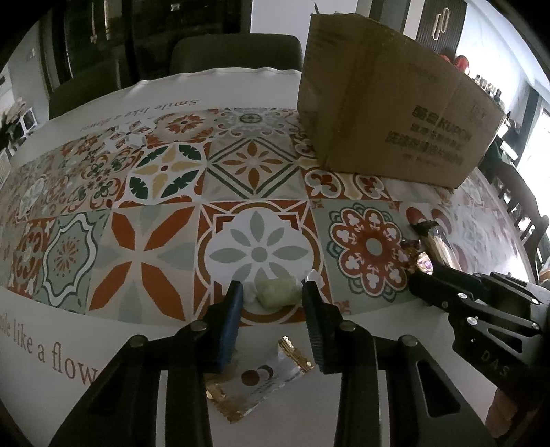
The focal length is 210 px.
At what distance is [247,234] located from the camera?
15.0cm

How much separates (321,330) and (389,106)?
0.166 m

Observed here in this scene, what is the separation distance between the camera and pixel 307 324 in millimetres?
101

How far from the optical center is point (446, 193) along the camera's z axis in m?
0.209

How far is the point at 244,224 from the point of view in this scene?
6.07 inches

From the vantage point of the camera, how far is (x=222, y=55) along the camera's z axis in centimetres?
40.3

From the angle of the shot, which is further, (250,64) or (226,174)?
(250,64)

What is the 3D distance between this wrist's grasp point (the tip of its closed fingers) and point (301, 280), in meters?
0.020

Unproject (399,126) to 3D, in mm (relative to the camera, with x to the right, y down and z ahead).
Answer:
(111, -94, 142)

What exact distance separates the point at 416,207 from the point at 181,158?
25.0 cm

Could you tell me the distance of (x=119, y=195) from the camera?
0.161 metres

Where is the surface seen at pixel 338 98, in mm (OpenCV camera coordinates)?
(51, -104, 133)

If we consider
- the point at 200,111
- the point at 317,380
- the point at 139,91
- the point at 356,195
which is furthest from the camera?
the point at 139,91

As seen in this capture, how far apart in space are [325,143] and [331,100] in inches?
1.61

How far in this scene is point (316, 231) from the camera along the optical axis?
0.511 feet

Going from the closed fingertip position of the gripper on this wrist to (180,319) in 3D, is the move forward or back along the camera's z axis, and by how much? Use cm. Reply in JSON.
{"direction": "back", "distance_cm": 1.8}

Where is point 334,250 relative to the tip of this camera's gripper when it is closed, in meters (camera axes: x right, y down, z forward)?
(0.045, -0.023, 0.018)

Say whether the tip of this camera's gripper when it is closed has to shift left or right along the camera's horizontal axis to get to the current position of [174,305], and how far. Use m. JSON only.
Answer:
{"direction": "left", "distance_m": 0.061}

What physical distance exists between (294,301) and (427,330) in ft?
0.360

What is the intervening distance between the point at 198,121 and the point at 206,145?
68mm

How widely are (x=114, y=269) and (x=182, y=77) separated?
0.500 meters

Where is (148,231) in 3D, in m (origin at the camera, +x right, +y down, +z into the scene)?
(-0.096, -0.002, 0.143)

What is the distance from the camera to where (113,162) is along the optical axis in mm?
189

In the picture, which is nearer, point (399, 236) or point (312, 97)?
point (399, 236)

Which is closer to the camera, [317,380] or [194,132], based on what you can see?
[317,380]

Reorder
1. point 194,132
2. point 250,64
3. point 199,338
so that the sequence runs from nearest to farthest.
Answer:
point 199,338
point 194,132
point 250,64

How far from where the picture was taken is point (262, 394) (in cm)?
8.7
